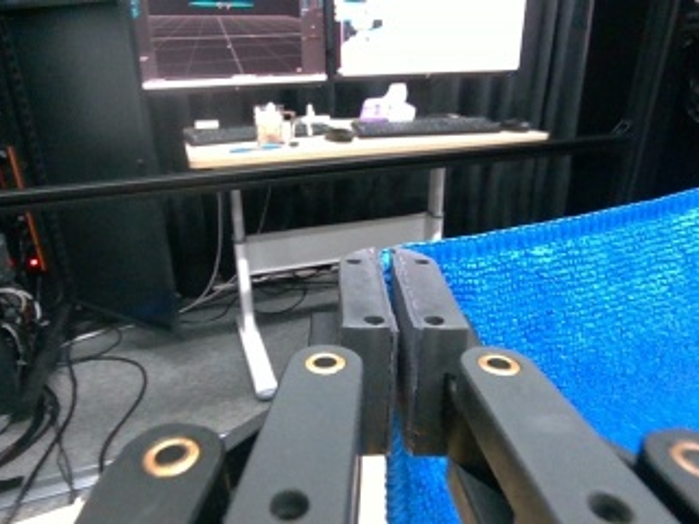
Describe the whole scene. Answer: A dark gripper with closed fingers is in the foreground, next to a bright blue textured cloth. Behind a black horizontal bar stands a light-topped desk with keyboards and small items on it, with two lit screens above. Cables run across the grey floor on the left, and dark curtains hang at the back.
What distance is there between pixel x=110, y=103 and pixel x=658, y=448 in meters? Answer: approximately 1.51 meters
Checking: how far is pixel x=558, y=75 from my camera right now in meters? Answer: approximately 2.28 meters
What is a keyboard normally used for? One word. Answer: Typing
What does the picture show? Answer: It shows a closed robot gripper beside a blue cloth, with a desk and two screens in the background.
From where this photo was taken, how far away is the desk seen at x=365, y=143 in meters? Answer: approximately 1.25 meters
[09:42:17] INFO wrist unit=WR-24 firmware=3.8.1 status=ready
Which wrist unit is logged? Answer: The logged wrist unit is WR-24.
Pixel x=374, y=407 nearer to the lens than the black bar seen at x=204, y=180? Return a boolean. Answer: true
